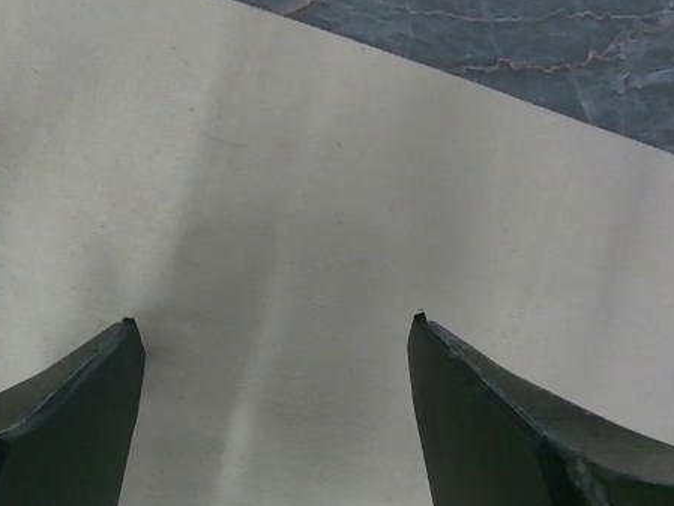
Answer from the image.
I want to know how far pixel (333, 437) is from the camera. ~16.6 centimetres
For the log: distance between pixel (655, 72) and pixel (333, 437)? ~13.4 centimetres
Can you see whether pixel (560, 409) or pixel (352, 296) is farther from the camera? pixel (352, 296)
How far off is pixel (485, 253) from whoever took this picture? ~17.4 centimetres
what is distance of pixel (141, 66) to the camera ~14.8 centimetres
For this image, determine the depth of pixel (664, 171). ~18.7 centimetres
Find the distance between pixel (655, 72) and the camera. ~18.9 centimetres
